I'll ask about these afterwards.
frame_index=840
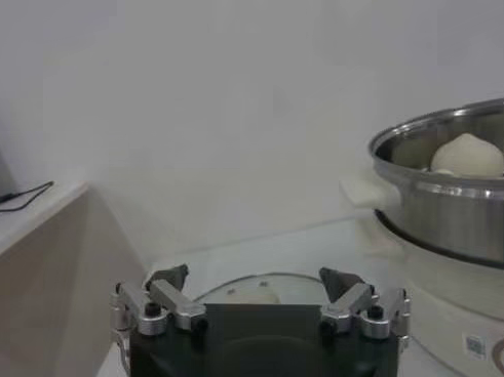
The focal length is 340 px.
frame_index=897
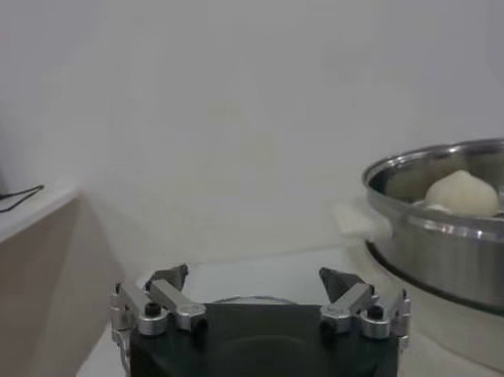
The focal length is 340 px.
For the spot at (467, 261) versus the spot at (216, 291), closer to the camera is the spot at (467, 261).
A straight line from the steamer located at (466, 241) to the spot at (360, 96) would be 0.416 m long.
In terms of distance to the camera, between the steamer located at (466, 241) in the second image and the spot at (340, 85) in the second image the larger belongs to the spot at (340, 85) in the second image.
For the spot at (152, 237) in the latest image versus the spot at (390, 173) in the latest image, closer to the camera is the spot at (390, 173) in the latest image.
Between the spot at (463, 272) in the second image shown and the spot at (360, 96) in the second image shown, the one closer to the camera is the spot at (463, 272) in the second image shown.
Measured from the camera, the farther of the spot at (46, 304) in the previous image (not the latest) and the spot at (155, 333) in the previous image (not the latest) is the spot at (46, 304) in the previous image (not the latest).
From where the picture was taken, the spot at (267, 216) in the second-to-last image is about 0.691 m away.
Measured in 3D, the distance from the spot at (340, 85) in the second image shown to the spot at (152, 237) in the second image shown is 0.463 m.
